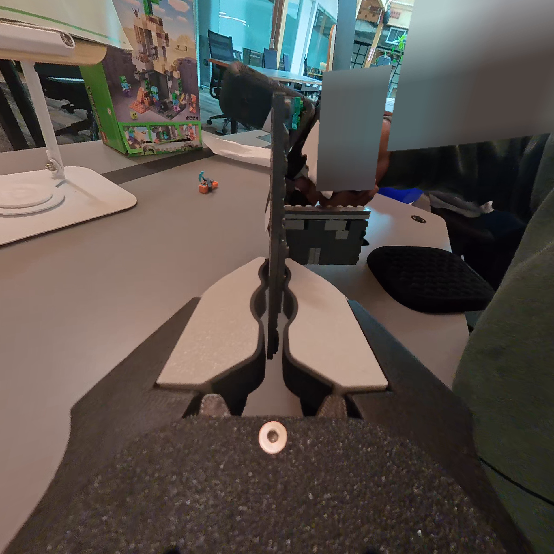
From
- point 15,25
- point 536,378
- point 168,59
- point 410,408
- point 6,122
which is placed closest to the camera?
point 410,408

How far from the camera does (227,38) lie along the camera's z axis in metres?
3.11

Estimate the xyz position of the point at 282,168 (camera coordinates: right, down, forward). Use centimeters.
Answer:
(0.2, -3.9, 8.3)

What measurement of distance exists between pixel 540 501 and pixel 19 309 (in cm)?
40.0

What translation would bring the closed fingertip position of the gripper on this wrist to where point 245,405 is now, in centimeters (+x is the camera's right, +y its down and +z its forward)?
(-2.3, 11.1, 3.9)

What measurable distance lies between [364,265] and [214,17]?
6787mm

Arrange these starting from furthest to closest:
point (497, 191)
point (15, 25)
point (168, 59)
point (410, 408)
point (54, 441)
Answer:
point (168, 59) > point (497, 191) > point (15, 25) > point (54, 441) > point (410, 408)

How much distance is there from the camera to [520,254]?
0.22 metres

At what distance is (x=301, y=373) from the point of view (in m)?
0.07

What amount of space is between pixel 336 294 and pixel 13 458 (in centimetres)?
21.1

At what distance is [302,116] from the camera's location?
233 millimetres

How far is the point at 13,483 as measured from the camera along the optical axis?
0.13 meters

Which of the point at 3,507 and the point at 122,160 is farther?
the point at 122,160

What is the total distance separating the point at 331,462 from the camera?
0.150ft

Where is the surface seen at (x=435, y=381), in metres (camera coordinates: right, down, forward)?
(0.045, 0.029, 0.066)

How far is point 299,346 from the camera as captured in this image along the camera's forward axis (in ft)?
0.24

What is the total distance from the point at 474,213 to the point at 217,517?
39.78 inches

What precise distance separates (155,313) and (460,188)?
0.39 m

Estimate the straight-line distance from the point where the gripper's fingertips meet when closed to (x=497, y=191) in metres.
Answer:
0.33

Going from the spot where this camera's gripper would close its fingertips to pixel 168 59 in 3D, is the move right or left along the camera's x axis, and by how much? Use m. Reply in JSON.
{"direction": "left", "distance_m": 0.208}

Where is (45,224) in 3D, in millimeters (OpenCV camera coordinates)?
(-279, -63, 280)

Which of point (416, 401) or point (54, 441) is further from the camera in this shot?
point (54, 441)

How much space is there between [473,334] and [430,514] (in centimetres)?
25.5

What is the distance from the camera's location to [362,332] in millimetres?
80

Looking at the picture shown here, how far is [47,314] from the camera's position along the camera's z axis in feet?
0.67

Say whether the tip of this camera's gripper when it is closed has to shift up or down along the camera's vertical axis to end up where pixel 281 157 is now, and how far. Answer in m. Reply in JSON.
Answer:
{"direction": "up", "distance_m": 0.032}
